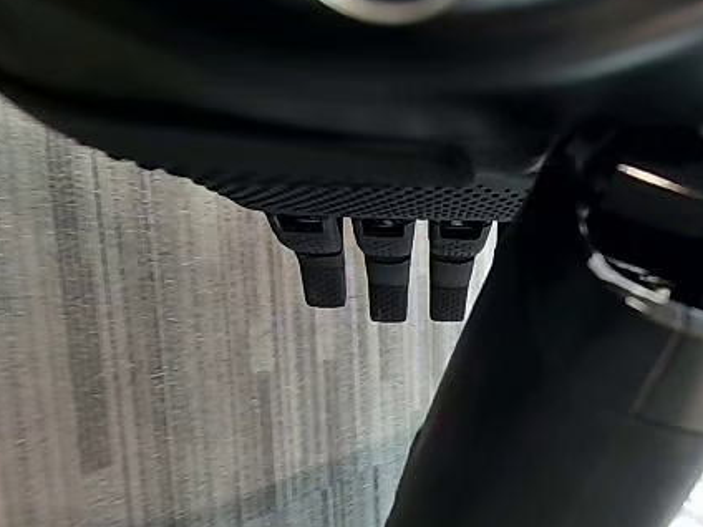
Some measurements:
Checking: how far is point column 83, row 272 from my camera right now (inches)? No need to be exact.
Roughly 23 in.
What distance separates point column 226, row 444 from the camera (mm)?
Roughly 696 mm from the viewpoint.
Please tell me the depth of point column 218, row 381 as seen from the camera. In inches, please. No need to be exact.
The camera is 27 in from point column 218, row 381.
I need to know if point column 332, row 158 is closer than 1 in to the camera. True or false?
False.
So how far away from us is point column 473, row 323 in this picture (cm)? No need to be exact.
It's roughly 6 cm from the lens.
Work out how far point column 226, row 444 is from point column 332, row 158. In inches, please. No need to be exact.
They're about 28 in apart.
